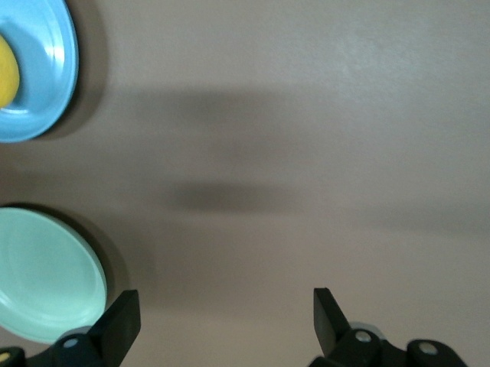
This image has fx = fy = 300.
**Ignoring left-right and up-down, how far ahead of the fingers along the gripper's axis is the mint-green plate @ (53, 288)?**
approx. 226 millimeters

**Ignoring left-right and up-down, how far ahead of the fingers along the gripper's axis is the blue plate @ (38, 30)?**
approx. 152 millimeters

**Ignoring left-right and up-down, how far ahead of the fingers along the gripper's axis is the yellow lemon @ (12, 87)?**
approx. 148 millimeters

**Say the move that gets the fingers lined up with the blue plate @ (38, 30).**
193 millimeters left, then 197 millimeters up

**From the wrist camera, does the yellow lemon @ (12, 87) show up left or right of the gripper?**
left

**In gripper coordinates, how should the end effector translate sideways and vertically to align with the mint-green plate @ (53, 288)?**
249 millimeters left, then 108 millimeters down

